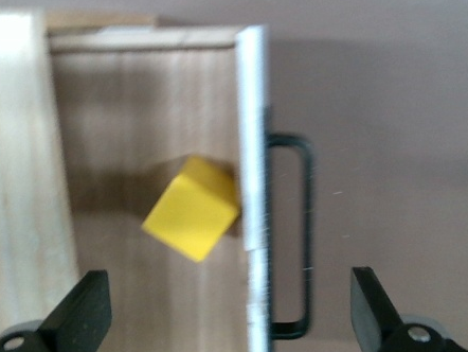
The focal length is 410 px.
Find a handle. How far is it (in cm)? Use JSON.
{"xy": [295, 330], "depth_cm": 31.0}
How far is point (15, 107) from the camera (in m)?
0.23
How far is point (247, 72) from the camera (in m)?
0.23
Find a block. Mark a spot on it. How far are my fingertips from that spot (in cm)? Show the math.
Where the fingertips would meet: at (230, 275), depth ≈ 16.4 cm
Block: at (195, 211), depth ≈ 25.8 cm
Forward = object depth − fingertip depth = 25.8 − 16.4 = 9.4 cm
Right of the fingertips ≈ -2.9 cm
Down from the fingertips ≈ -0.6 cm
Total distance = √(forward² + right² + down²) = √(9.4² + (-2.9)² + (-0.6)²) = 9.9 cm
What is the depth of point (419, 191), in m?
0.44
